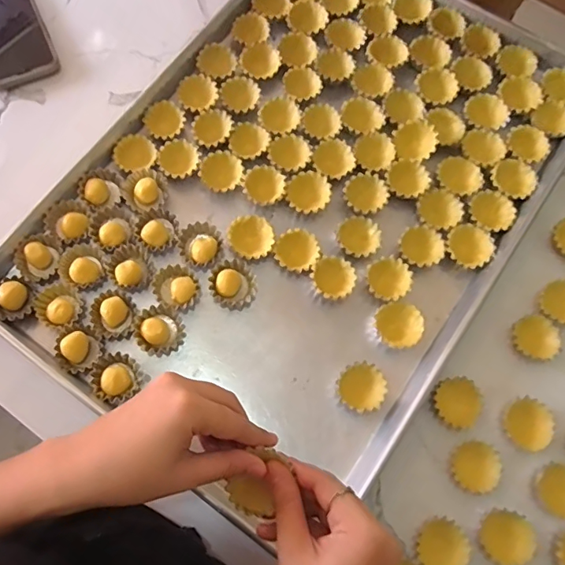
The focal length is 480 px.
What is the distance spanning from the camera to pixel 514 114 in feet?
1.858

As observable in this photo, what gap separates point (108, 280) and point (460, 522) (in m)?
0.383

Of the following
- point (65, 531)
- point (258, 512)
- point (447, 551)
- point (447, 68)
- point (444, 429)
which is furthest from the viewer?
point (447, 68)

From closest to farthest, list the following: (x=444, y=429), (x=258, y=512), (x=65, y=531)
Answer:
(x=65, y=531)
(x=258, y=512)
(x=444, y=429)

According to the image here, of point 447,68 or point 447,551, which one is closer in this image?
point 447,551

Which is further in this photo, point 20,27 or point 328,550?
point 20,27

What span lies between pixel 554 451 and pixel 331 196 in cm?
30.7

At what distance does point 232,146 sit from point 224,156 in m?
0.013

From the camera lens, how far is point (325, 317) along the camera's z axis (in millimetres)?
485

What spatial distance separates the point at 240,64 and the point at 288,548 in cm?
48.2

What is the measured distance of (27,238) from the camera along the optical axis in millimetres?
453

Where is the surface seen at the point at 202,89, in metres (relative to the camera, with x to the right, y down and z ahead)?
(-0.090, -0.210, 0.531)

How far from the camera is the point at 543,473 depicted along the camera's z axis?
44.5 centimetres

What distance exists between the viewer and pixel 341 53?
0.567 m

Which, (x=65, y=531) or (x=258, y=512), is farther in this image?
(x=258, y=512)

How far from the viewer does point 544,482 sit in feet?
1.471

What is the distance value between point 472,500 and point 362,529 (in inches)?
8.09

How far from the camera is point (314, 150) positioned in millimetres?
521

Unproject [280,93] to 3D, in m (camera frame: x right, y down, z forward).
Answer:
(-0.006, -0.206, 0.542)

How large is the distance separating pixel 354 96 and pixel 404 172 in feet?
0.341

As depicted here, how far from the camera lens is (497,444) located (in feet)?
1.509

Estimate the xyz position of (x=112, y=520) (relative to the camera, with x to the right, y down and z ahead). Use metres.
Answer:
(-0.113, 0.158, 0.303)

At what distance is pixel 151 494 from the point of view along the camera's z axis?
25.8 centimetres
